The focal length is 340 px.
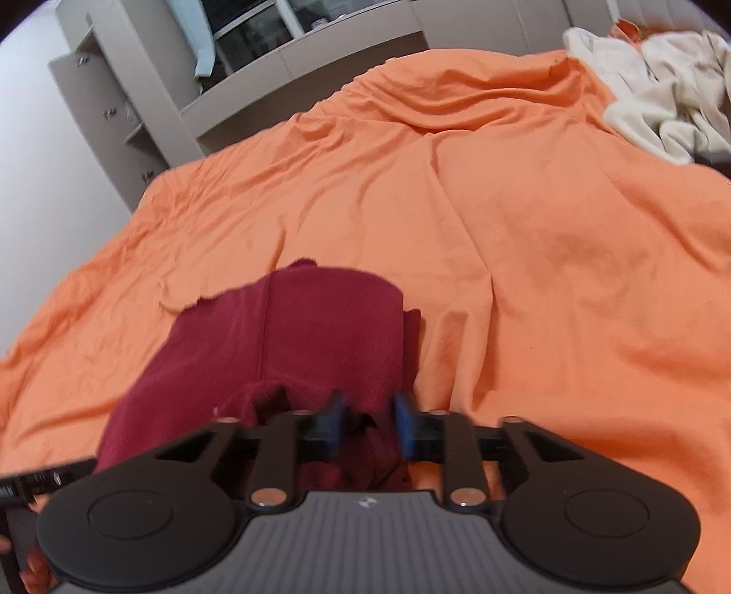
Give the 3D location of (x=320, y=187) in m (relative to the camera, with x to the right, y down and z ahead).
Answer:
(-0.083, -0.222, 0.539)

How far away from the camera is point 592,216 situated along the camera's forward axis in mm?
210

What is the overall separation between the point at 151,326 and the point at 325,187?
37.4 centimetres

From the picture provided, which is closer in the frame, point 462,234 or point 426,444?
point 426,444

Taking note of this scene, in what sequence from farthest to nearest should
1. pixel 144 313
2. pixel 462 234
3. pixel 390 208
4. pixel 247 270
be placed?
pixel 144 313 > pixel 247 270 > pixel 390 208 > pixel 462 234

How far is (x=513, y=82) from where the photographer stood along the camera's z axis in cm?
48.0

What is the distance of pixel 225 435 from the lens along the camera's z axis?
0.244 ft

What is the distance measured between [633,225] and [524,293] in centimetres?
10.7

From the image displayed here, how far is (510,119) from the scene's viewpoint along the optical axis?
46.1 centimetres

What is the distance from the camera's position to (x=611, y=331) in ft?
0.559

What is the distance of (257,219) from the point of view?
0.572 meters

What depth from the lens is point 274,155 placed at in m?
0.779

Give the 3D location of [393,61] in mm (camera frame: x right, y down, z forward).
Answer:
(57, -597, 621)

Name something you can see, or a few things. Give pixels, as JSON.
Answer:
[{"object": "dark red garment", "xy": [293, 347]}]

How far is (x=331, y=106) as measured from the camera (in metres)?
0.716

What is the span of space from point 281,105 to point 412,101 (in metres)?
1.363

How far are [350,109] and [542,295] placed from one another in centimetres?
68.3

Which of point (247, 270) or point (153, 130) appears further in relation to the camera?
point (153, 130)
